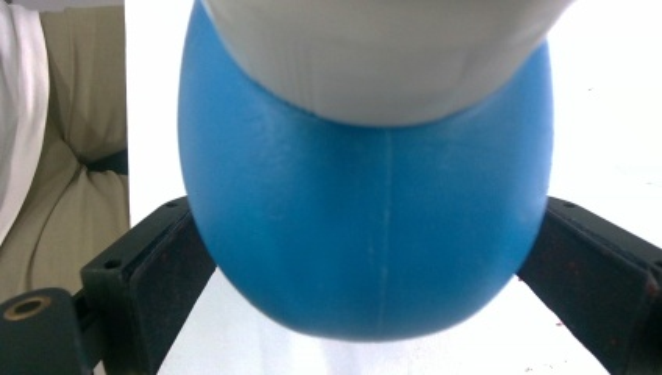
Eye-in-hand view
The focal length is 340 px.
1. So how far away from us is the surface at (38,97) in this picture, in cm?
Roughly 32.8 cm from the viewpoint.
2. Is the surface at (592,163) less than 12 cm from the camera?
Nope
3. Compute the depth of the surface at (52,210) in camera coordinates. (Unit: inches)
Approximately 12.1 in.
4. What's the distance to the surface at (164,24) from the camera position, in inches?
I'd estimate 9.8 in.
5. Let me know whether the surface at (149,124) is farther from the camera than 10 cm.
Yep
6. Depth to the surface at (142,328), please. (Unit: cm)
Depth: 6.2 cm.
